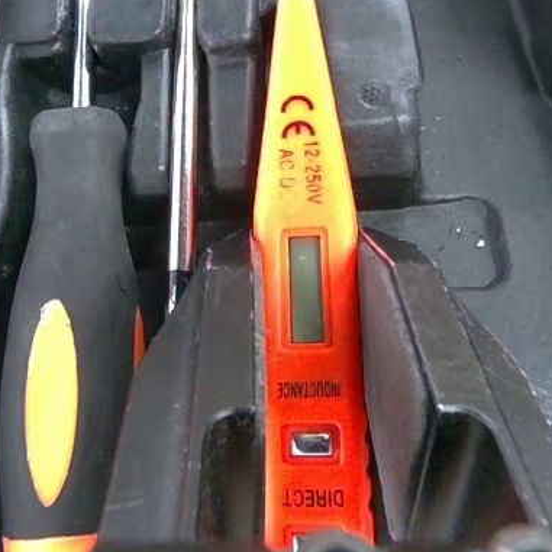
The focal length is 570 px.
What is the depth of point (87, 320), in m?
0.088
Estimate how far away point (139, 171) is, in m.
0.103
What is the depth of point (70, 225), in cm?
9.5
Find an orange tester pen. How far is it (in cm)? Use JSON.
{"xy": [297, 181], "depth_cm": 9.0}
